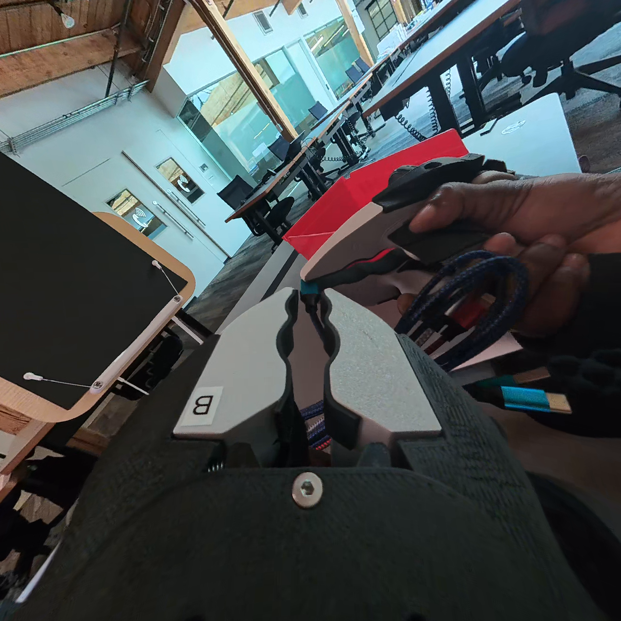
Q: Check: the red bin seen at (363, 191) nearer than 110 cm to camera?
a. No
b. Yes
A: b
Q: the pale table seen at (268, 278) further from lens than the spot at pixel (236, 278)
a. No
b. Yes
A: a
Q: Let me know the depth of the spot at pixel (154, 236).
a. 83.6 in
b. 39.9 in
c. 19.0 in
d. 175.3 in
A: d
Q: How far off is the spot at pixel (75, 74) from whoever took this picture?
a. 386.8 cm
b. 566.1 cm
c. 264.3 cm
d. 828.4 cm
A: a
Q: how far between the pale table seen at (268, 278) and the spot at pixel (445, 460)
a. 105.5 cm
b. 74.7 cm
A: b
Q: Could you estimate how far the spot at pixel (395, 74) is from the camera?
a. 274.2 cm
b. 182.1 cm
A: b
